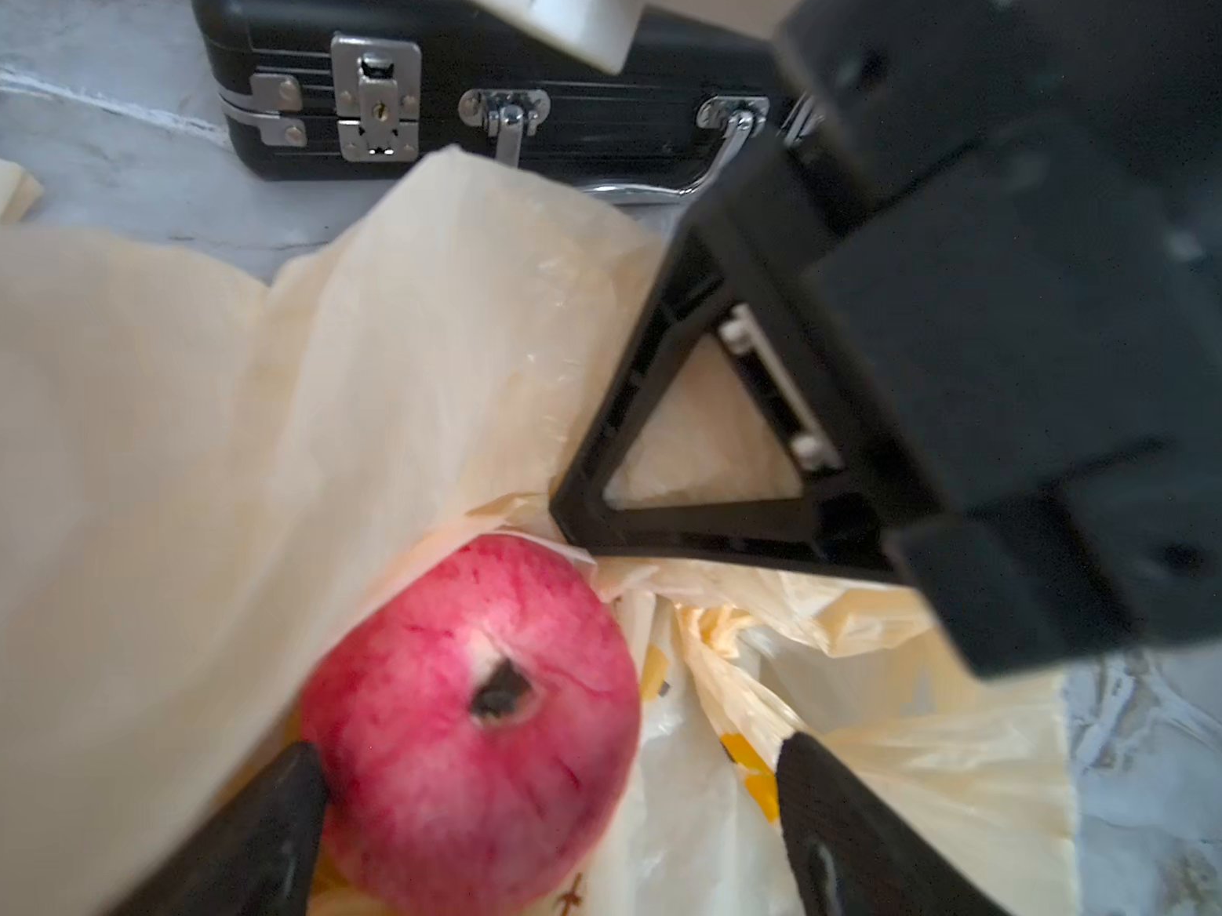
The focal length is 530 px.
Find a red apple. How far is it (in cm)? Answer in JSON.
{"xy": [472, 725], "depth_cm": 9.2}
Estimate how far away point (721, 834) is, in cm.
15.2
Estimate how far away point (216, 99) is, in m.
0.210
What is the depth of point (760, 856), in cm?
15.2
